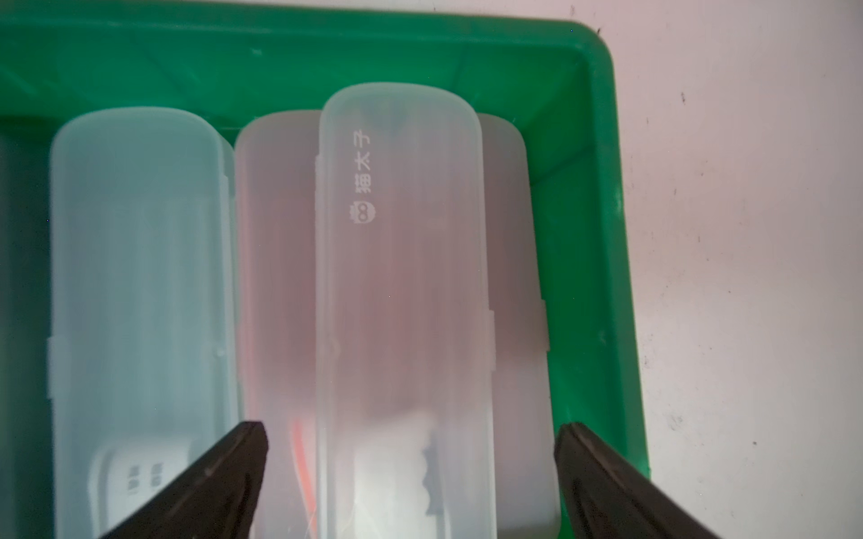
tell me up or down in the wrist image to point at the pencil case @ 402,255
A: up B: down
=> A: up
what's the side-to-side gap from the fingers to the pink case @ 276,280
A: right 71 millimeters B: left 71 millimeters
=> B: left 71 millimeters
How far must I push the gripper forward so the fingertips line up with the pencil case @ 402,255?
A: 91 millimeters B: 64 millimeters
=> B: 64 millimeters
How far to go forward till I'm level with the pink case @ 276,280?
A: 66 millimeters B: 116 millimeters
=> A: 66 millimeters
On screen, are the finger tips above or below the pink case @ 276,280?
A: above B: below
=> B: below
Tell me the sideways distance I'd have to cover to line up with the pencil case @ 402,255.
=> left 10 millimeters
